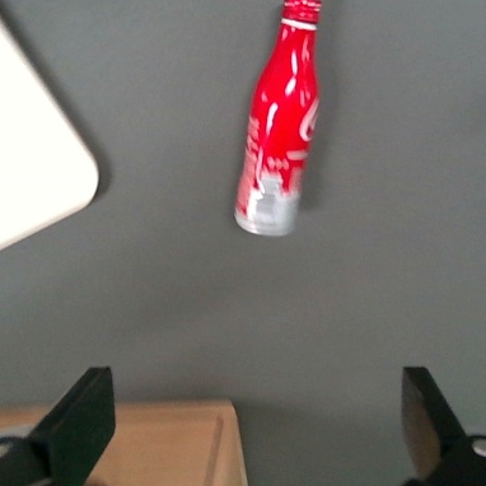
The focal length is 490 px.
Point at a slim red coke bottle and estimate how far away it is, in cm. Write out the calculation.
Position in the image: (284, 102)
Edge pixels: (252, 109), (314, 120)
Span in pixels = √((314 - 252)² + (120 - 109)²) = 63 px
Physical span ≈ 4.9 cm
Depth = focal length × physical span / span in pixels = 490 × 4.9 / 63 = 38.1 cm
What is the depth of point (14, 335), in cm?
49.6
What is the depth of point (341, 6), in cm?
38.1
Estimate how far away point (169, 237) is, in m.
0.455
